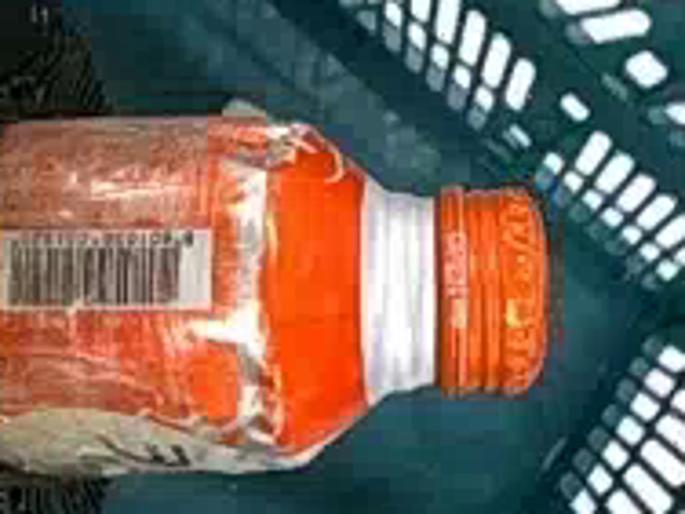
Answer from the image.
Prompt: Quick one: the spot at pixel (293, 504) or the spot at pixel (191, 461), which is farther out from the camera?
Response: Between the spot at pixel (191, 461) and the spot at pixel (293, 504), the greater distance from the camera belongs to the spot at pixel (293, 504).

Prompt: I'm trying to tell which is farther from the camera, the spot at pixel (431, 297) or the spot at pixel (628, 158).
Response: Measured from the camera, the farther of the spot at pixel (431, 297) and the spot at pixel (628, 158) is the spot at pixel (628, 158).

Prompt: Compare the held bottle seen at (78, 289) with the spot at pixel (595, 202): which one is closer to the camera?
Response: Comparing the held bottle seen at (78, 289) and the spot at pixel (595, 202), the smaller distance from the camera belongs to the held bottle seen at (78, 289).

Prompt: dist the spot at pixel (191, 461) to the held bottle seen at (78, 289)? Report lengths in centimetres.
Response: Going straight from the spot at pixel (191, 461) to the held bottle seen at (78, 289) covers 3.6 cm.

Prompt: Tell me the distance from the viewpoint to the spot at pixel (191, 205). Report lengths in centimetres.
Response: The spot at pixel (191, 205) appears at a camera distance of 13.5 cm.

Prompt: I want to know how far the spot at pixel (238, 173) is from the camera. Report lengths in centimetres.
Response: From the viewpoint of this photo, the spot at pixel (238, 173) is 13.6 cm away.

